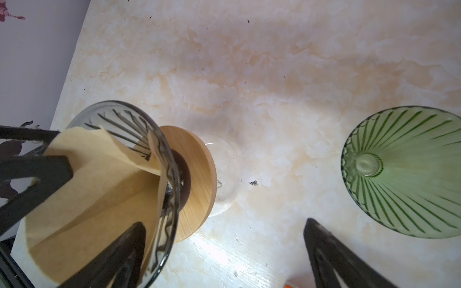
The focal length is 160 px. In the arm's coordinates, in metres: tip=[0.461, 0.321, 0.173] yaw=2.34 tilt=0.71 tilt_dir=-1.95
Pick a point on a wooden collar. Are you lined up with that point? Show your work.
Wooden collar: at (199, 174)
Going straight down, the gripper lands at: (256, 191)
Gap right in the picture ≈ -0.031 m
Gap up in the picture ≈ 0.027 m
Picture right, in the arm's axes = (cos(yaw), sin(yaw)) = (cos(2.34), sin(2.34)) = (-0.696, 0.718)
Picture up, in the arm's axes = (-sin(yaw), cos(yaw)) = (-0.718, -0.696)
Move = gap right · picture right + gap up · picture up = -0.031 · (-0.696, 0.718) + 0.027 · (-0.718, -0.696) = (0.002, -0.041) m
Goal = tip + move = (0.461, 0.321) + (0.002, -0.041) = (0.463, 0.280) m
Length of the move = √(0.002² + (-0.041)²) = 0.041 m
Lined up (within 0.02 m)? 0.041 ≥ 0.02, so no
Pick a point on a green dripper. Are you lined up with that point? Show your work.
Green dripper: at (404, 174)
Going straight down, the gripper lands at: (256, 191)
Gap right in the picture ≈ 0.169 m
Gap up in the picture ≈ 0.024 m
Picture right, in the arm's axes = (cos(yaw), sin(yaw)) = (cos(2.34), sin(2.34)) = (-0.696, 0.718)
Picture up, in the arm's axes = (-sin(yaw), cos(yaw)) = (-0.718, -0.696)
Move = gap right · picture right + gap up · picture up = 0.169 · (-0.696, 0.718) + 0.024 · (-0.718, -0.696) = (-0.135, 0.105) m
Goal = tip + move = (0.461, 0.321) + (-0.135, 0.105) = (0.326, 0.426) m
Length of the move = √((-0.135)² + 0.105²) = 0.171 m
Lined up (within 0.02 m)? 0.171 ≥ 0.02, so no
